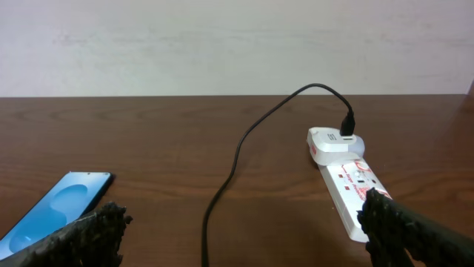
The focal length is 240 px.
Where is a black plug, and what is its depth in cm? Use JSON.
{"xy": [348, 125], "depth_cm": 33.0}
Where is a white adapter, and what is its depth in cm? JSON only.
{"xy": [336, 150], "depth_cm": 32.1}
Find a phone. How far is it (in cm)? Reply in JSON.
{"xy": [72, 196], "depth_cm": 31.4}
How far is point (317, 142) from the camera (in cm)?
33.8
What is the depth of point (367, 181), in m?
0.304
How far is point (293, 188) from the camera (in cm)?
33.2
